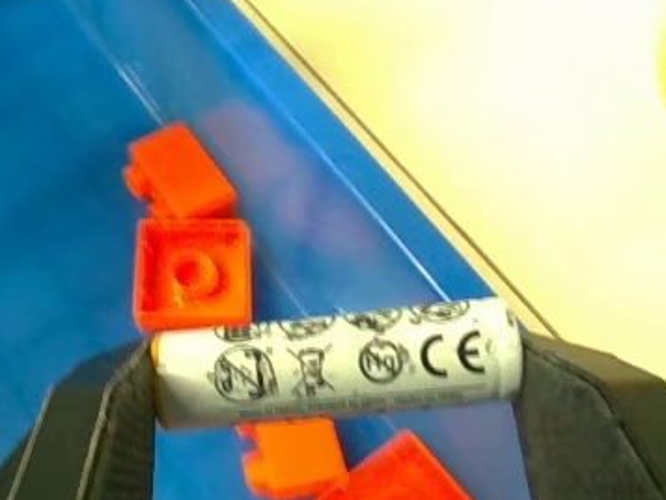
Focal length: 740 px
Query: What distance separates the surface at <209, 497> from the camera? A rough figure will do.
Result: approx. 18 centimeters
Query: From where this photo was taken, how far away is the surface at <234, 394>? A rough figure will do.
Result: approx. 9 centimeters
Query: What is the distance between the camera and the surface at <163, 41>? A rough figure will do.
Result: approx. 21 centimeters
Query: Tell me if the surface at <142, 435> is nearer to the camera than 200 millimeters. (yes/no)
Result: yes
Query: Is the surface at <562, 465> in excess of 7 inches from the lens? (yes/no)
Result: no
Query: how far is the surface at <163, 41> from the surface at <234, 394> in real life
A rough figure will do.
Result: approx. 15 centimeters
